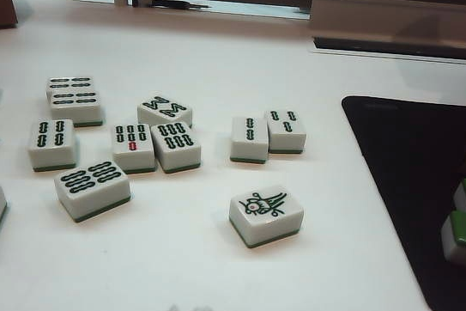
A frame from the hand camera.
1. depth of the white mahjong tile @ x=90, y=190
27.2 centimeters
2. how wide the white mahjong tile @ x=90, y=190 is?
4.9 centimeters
